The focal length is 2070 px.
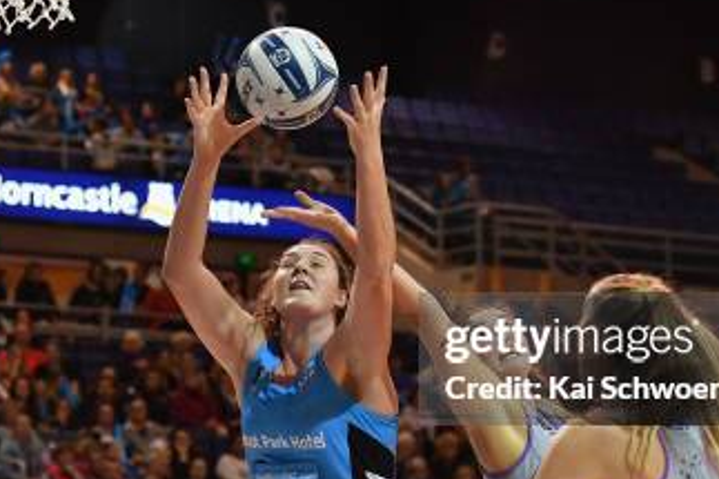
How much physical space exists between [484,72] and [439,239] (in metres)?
7.49

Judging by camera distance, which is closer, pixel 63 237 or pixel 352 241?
pixel 352 241

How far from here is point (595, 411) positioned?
4.67m

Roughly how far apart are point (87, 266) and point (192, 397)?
4.89 meters

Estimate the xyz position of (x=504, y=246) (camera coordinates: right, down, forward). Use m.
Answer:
(1.70, 0.08, 24.52)

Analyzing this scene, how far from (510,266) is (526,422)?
17.3 meters

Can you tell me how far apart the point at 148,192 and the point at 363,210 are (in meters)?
16.7

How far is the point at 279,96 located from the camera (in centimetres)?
650

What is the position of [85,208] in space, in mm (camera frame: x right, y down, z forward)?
(-2931, -333, 22121)

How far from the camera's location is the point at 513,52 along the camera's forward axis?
30388mm

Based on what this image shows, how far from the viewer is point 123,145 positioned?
22.5 m

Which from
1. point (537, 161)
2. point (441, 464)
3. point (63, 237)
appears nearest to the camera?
point (441, 464)

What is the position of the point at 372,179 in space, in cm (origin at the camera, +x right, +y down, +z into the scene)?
(4, -16, 569)

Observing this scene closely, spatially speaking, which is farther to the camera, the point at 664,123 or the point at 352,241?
the point at 664,123

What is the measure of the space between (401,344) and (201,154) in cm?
1626

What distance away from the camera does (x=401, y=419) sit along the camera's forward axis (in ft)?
61.3

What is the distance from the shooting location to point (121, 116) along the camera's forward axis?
78.0 ft

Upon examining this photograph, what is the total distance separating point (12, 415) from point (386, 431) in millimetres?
11260

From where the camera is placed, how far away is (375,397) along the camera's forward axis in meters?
5.91

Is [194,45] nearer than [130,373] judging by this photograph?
No

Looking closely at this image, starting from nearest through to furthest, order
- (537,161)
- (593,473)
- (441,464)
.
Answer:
1. (593,473)
2. (441,464)
3. (537,161)

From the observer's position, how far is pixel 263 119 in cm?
657

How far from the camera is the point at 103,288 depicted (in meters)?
21.4
